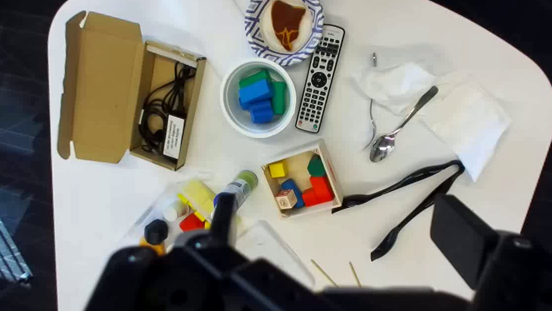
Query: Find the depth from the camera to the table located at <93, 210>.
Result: Approximately 39.3 inches.
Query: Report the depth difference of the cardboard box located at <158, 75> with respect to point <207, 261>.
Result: Approximately 28.7 inches.
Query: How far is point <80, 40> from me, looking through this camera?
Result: Approximately 29.3 inches.
